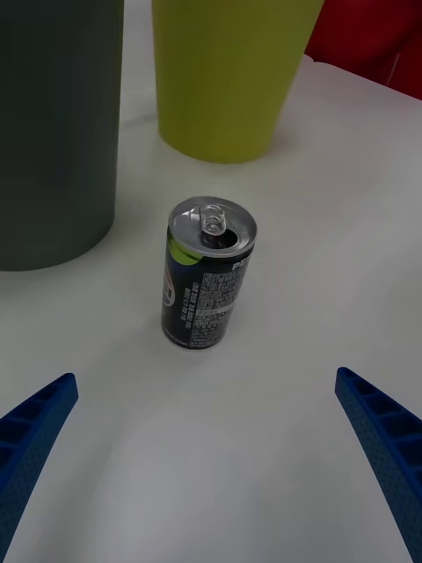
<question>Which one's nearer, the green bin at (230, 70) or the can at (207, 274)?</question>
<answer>the can</answer>
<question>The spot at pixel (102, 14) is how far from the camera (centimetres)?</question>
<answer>approx. 19.4 centimetres</answer>
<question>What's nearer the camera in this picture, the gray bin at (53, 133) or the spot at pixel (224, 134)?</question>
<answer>the gray bin at (53, 133)</answer>
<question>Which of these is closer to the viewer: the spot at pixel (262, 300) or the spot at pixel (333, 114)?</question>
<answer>the spot at pixel (262, 300)</answer>
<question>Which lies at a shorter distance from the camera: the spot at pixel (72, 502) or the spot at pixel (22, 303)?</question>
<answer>the spot at pixel (72, 502)</answer>
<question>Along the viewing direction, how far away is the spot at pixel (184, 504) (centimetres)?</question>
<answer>approx. 19.7 centimetres</answer>
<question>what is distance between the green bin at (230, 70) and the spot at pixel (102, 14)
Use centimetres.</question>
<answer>approx. 18.7 centimetres</answer>
